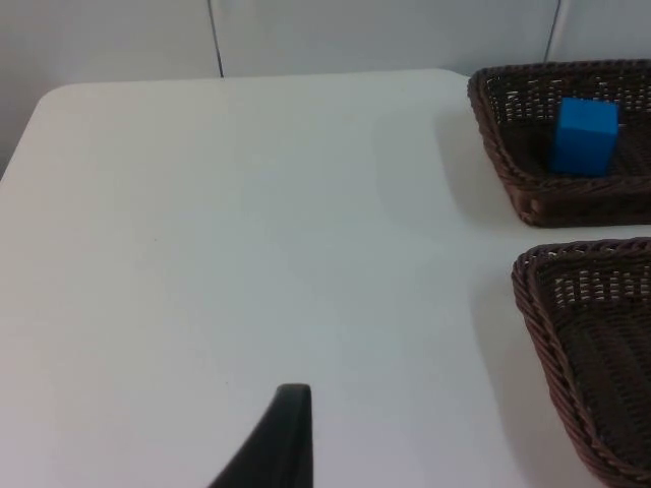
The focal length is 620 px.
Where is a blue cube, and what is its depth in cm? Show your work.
Location: (586, 129)
Endpoints: (556, 133), (615, 143)
Size in pixels = √((615 − 556)² + (143 − 133)²) = 60 px
Physical size ≈ 5.1 cm
Depth = focal length × physical size ÷ size in pixels = 620 × 5.1 ÷ 60 = 52.7 cm
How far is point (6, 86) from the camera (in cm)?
74.7
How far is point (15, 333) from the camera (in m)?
0.501
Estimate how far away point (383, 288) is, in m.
0.527
